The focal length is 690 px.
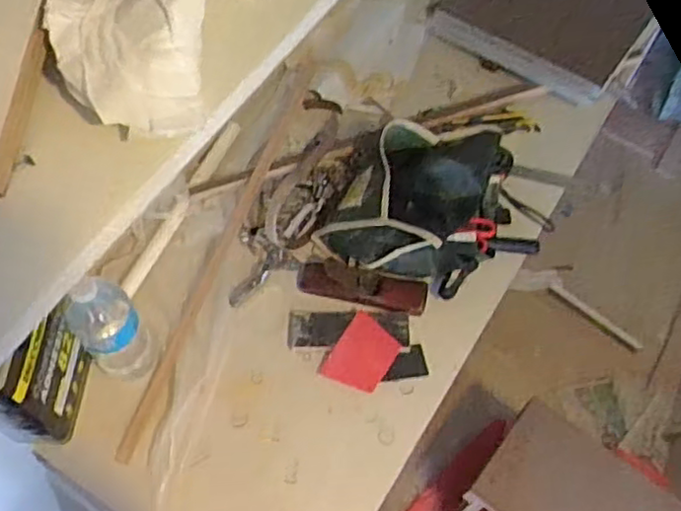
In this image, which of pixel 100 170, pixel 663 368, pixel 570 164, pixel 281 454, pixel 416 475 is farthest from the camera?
pixel 663 368

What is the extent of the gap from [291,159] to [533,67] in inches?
18.41

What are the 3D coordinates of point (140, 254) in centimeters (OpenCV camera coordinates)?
(-31.6, -0.2, 108.9)

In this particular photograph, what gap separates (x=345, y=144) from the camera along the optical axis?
3.928 ft

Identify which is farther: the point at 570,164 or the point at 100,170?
the point at 570,164

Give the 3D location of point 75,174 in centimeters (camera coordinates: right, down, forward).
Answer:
(-16.7, -5.1, 43.4)

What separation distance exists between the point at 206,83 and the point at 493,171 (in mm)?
718

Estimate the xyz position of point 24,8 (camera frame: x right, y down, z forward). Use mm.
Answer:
(-198, -155, 432)

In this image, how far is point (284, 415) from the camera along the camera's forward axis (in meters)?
0.99

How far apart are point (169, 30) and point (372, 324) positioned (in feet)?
2.17

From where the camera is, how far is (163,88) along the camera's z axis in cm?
43.5

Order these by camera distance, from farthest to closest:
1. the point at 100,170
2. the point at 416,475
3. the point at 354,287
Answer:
the point at 416,475, the point at 354,287, the point at 100,170

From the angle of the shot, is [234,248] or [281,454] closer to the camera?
[281,454]

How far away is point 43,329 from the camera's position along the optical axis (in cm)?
83.8

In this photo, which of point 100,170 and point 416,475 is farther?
point 416,475

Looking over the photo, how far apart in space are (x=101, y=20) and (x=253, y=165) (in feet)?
2.31

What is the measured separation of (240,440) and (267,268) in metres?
0.27

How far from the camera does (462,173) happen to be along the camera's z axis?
1.04 meters

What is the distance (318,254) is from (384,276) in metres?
0.11

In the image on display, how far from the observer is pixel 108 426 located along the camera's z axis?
976 millimetres

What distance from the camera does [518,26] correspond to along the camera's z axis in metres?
1.26

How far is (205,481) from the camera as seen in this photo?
37.67 inches

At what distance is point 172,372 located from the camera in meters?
1.00
